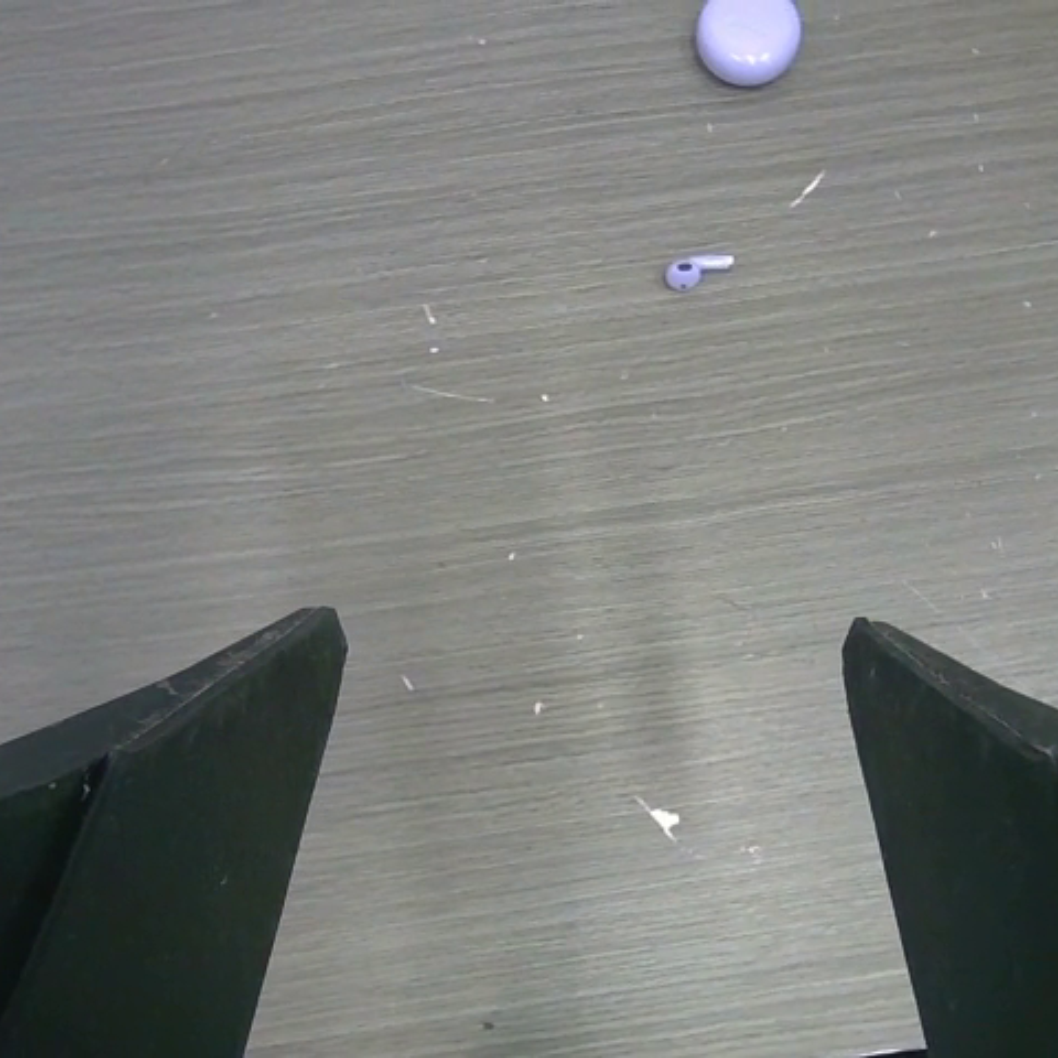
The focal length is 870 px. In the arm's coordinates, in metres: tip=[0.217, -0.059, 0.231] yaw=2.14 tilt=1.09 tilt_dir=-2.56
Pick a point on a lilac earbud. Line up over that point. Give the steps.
Lilac earbud: pixel (682, 276)
Spot straight below the gripper: (601, 681)
Offset right in the image: about 0.034 m
Offset up in the image: about 0.178 m
Image right, in the arm's axes = (cos(yaw), sin(yaw)) = (cos(2.14), sin(2.14)) = (-0.539, 0.842)
Image up, in the arm's axes = (-sin(yaw), cos(yaw)) = (-0.842, -0.539)
Move = offset right * image right + offset up * image up = 0.034 * (-0.539, 0.842) + 0.178 * (-0.842, -0.539) = (-0.168, -0.067) m
Target = tip + move = (0.217, -0.059) + (-0.168, -0.067) = (0.049, -0.126) m
Distance to move = sqrt((-0.168)^2 + (-0.067)^2) = 0.181 m
Lined up before the move (within 0.02 m)? 0.181 >= 0.02, so no
